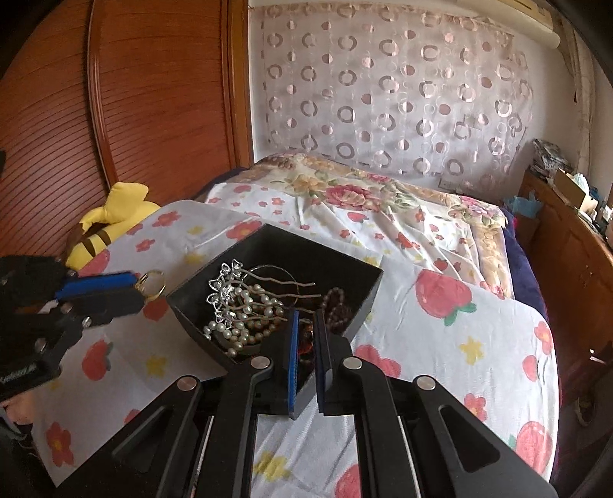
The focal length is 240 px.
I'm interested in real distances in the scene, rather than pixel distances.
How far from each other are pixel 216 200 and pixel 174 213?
1.660 ft

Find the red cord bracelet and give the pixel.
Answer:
(305, 341)

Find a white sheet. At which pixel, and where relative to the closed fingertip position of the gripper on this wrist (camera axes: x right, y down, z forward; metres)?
[441,345], offset (0.129, 0.046, 0.059)

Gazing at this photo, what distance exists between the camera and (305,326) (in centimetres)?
19.7

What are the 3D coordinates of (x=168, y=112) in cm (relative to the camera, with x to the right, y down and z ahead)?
(-55.5, -59.2, 70.0)

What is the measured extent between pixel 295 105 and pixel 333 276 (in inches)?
79.18

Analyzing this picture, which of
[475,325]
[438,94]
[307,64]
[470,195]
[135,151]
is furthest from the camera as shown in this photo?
[470,195]

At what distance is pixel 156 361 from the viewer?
172 mm

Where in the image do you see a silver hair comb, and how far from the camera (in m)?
(230, 284), 0.203 m

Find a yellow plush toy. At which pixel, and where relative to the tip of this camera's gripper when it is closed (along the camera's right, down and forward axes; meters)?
(104, 226), offset (-0.598, -0.131, 0.375)

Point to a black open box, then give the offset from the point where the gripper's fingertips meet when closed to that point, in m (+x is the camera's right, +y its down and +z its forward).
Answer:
[341,264], offset (0.030, -0.031, 0.072)

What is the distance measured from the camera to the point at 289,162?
1168 millimetres

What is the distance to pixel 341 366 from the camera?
0.256 feet

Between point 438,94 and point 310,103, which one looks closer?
point 438,94

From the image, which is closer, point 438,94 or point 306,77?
point 438,94

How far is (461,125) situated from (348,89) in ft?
3.01

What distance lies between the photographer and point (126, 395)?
139 mm

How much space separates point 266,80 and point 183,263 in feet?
6.84

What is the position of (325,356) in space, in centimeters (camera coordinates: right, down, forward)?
(0.8, 3.7, 8.4)

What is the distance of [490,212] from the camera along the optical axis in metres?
0.88

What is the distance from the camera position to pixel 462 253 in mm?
678

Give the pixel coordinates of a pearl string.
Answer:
(245, 322)

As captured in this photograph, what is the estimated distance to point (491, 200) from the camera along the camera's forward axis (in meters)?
1.47
